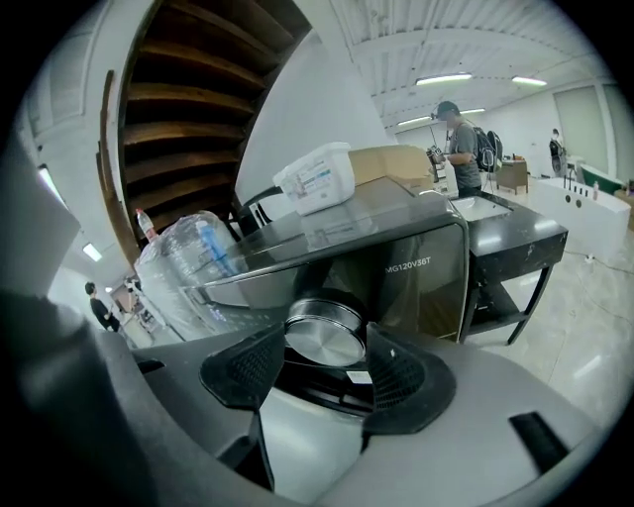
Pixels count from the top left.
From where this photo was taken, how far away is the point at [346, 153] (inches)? 9 inches
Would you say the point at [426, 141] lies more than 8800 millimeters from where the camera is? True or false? false
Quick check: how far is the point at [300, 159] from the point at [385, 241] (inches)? 9 inches
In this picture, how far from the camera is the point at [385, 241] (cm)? 7 centimeters
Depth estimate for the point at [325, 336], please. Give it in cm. 9 centimeters
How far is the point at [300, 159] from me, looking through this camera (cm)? 23 centimeters
